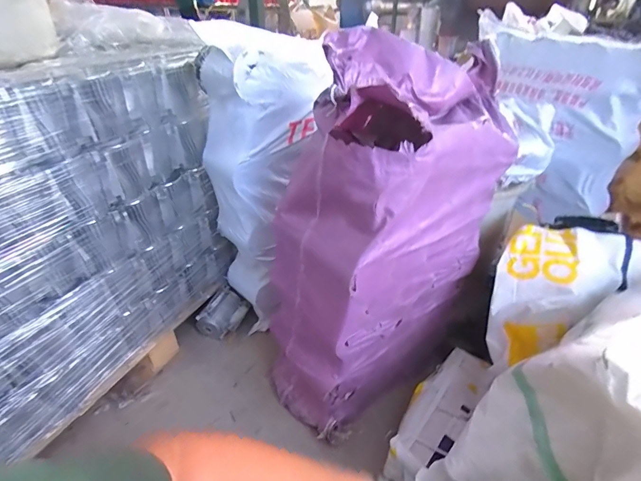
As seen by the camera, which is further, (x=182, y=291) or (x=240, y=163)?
(x=182, y=291)

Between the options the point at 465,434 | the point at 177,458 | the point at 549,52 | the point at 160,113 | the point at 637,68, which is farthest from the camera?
the point at 549,52

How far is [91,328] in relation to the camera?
33.33 inches

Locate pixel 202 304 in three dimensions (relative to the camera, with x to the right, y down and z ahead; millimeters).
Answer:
(-379, 206, 1202)

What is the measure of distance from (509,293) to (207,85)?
32.77 inches

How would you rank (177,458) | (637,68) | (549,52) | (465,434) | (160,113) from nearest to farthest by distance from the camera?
1. (177,458)
2. (465,434)
3. (160,113)
4. (637,68)
5. (549,52)

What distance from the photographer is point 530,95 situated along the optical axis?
3.862 ft

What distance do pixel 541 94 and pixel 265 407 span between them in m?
1.252

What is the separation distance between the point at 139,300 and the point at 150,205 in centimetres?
24.5

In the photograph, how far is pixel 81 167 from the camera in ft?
2.452

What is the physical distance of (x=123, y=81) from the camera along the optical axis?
0.775 metres

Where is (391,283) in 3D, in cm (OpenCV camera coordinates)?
(14.1, 8.5, 74.9)

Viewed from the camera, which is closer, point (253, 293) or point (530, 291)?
point (530, 291)

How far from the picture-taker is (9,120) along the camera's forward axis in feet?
2.053

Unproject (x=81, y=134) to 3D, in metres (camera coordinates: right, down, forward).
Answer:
(-0.463, -0.205, 0.726)

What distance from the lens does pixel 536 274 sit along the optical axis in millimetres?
812

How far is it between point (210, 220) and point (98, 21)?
0.691 meters

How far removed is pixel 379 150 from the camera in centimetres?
57.4

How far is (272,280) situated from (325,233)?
0.387 m

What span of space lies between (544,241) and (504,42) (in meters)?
0.725

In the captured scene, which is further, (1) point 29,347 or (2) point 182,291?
(2) point 182,291

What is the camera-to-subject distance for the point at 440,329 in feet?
3.587

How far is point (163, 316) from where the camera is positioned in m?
1.030
